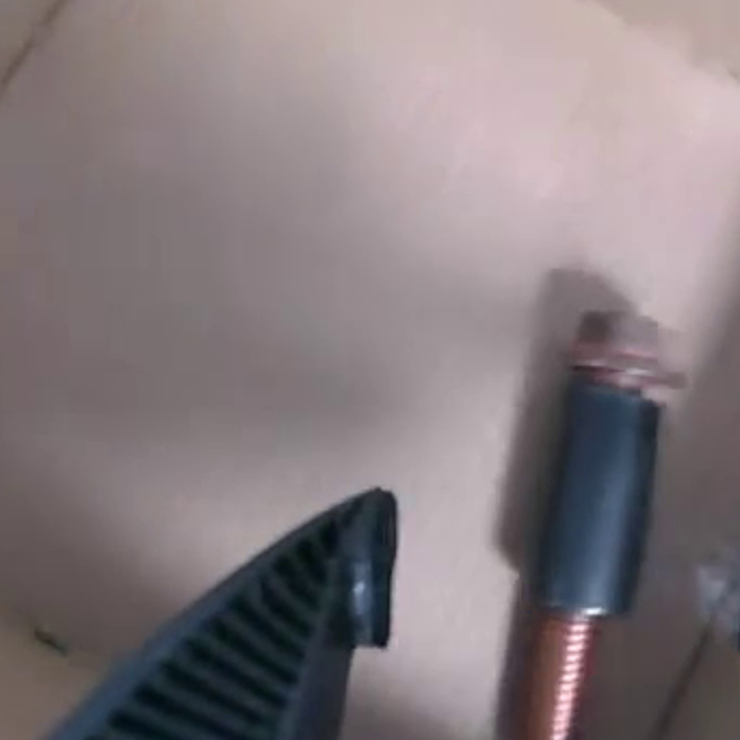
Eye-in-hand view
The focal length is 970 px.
Relative to the cardboard box at pixel (213, 159), is steering to the left a move toward or away from it? Return JSON.
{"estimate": "toward"}
Splitting the photo down the middle, which half would be safe to throw away if the copper-coloured hex-head bolt at pixel (619, 379) is needed, right or left? Return JSON.
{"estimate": "left"}
Is the cardboard box at pixel (213, 159) most distant from the right or left edge of the photo? Return JSON.
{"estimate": "right"}
If this photo were mirrored side-to-side, on which side of centre would the copper-coloured hex-head bolt at pixel (619, 379) be: left or right? Return JSON.
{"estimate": "left"}
